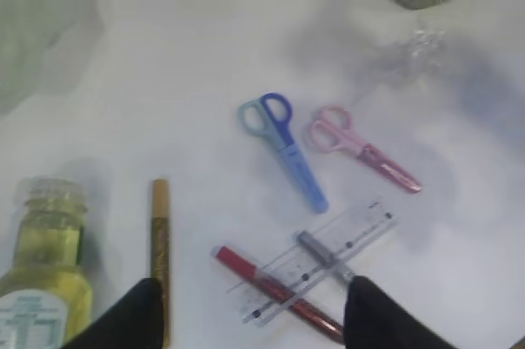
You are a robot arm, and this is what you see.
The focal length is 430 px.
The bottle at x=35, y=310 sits 19 cm from the gripper's fingertips.
